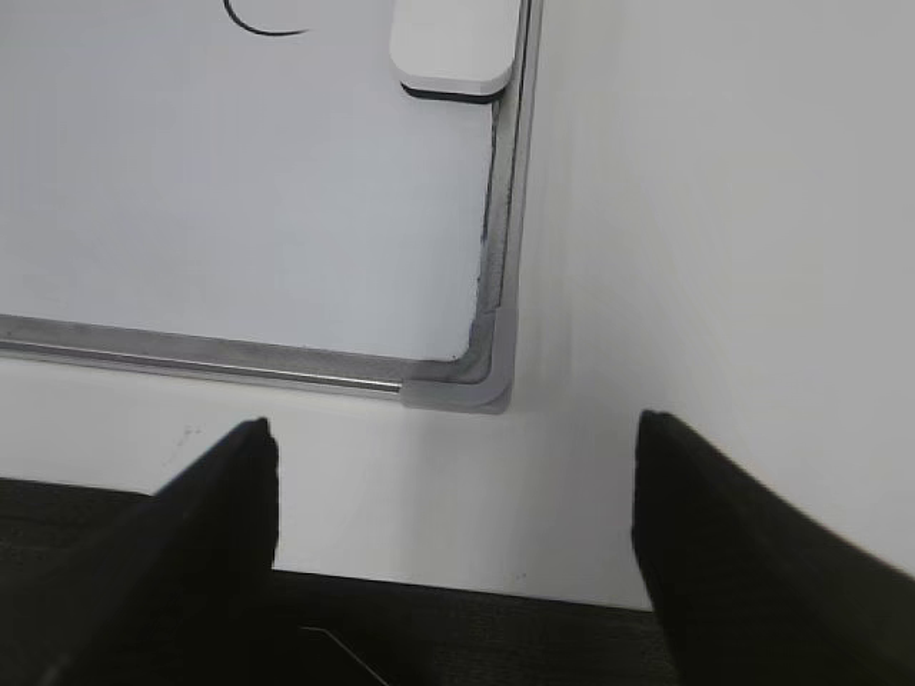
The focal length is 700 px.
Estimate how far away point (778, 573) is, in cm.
7.5
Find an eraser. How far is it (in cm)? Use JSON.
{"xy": [453, 43], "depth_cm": 33.8}
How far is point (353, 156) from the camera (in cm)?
34.5
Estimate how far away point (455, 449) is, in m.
0.305
